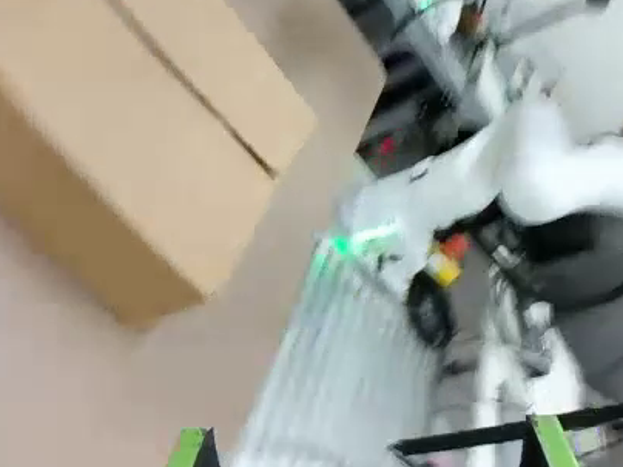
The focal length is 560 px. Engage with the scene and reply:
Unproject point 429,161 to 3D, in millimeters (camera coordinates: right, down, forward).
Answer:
(190, -118, 885)

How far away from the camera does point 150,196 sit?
36.1cm

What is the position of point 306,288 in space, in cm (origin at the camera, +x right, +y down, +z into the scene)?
(-0.8, 8.1, 82.0)

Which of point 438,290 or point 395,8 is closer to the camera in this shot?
point 438,290

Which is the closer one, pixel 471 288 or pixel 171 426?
pixel 171 426

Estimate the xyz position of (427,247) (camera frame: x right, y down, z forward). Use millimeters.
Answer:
(202, 23, 956)

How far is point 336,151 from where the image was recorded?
0.76m

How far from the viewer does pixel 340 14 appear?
3.017 ft

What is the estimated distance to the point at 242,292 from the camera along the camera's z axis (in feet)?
1.76

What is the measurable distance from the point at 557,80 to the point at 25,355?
10.280 ft

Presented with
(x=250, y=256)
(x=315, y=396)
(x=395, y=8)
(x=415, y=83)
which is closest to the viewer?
(x=250, y=256)

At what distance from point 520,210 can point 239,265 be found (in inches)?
16.13

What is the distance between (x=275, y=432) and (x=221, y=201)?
395mm

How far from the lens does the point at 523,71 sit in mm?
2453

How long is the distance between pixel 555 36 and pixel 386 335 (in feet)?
8.17

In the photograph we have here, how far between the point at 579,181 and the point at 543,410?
25.04 inches

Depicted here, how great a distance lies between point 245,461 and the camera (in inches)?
24.99

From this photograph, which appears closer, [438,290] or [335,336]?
[335,336]

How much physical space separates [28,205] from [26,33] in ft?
0.40

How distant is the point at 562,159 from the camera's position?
70.3 cm

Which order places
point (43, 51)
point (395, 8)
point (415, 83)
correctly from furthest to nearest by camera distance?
point (415, 83) > point (395, 8) > point (43, 51)

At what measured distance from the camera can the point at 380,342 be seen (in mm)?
919

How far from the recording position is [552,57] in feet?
9.22
